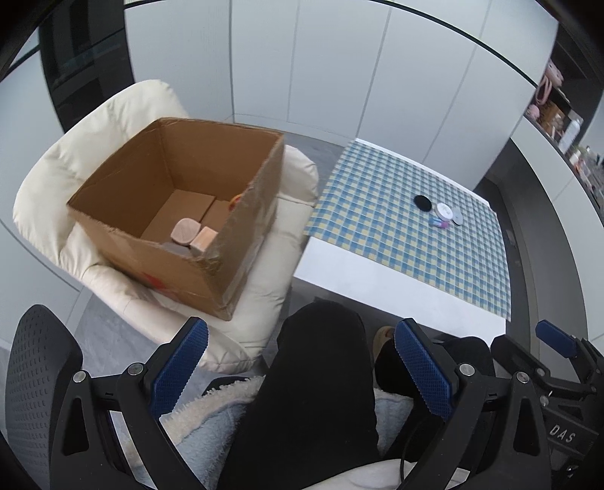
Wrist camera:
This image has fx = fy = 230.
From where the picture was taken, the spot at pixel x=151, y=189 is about 44.1 cm away.
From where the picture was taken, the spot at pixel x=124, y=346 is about 67.7 cm away.
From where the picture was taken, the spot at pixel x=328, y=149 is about 137.6 cm away.
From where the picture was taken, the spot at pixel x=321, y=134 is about 138.3 cm away.
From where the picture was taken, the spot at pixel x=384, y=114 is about 111.4 cm away.
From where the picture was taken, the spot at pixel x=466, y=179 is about 121.9 cm away.
